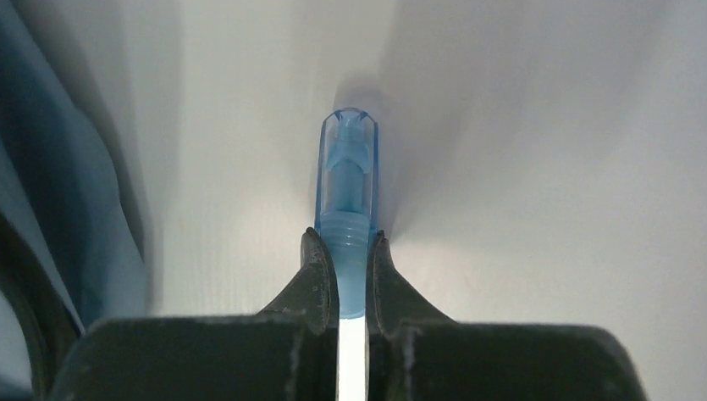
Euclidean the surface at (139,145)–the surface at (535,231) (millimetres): 172
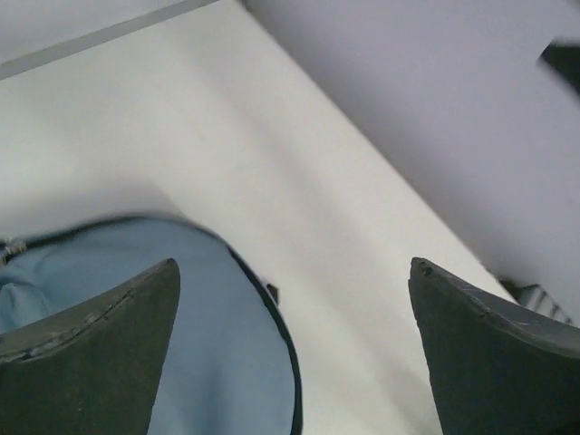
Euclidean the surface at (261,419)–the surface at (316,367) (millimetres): 134
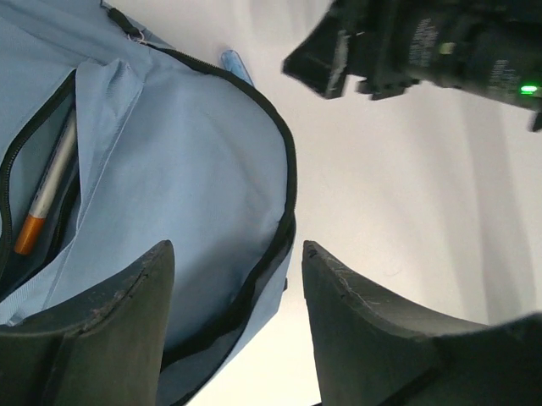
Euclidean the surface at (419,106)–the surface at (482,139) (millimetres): 115
